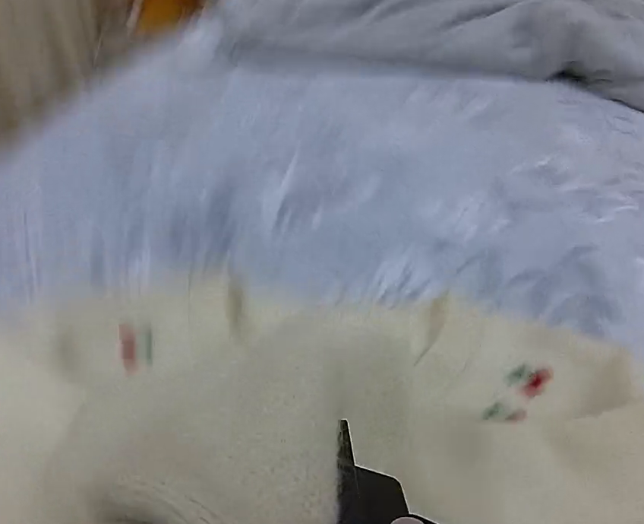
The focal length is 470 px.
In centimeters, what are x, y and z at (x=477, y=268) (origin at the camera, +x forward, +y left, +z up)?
(33.8, -11.5, -0.3)

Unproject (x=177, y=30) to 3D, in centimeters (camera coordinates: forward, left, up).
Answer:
(149.5, 50.3, 84.2)

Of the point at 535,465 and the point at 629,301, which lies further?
the point at 629,301

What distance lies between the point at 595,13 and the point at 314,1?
0.535 metres

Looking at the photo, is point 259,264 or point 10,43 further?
point 10,43

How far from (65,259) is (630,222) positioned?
0.523 metres

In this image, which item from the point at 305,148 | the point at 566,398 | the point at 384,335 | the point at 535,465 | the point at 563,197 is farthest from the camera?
the point at 305,148

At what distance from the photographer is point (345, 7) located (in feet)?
2.658

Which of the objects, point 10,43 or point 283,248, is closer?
point 283,248

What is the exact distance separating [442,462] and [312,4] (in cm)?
84.9

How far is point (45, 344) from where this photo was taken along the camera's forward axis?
0.263 meters

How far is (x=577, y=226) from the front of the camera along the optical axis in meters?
0.384

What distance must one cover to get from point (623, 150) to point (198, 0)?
5.234ft

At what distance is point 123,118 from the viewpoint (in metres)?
0.633

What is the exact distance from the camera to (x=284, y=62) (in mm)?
775

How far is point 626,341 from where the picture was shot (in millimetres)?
277

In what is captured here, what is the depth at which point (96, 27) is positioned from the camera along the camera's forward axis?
1620mm

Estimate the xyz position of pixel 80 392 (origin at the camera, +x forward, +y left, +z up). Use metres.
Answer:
(0.238, 0.139, -0.071)

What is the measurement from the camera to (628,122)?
0.624m

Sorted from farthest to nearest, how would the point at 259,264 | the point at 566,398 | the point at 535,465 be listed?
1. the point at 259,264
2. the point at 566,398
3. the point at 535,465

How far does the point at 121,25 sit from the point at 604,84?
169.2 centimetres

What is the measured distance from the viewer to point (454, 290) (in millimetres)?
322

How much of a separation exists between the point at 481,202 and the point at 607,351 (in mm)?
194
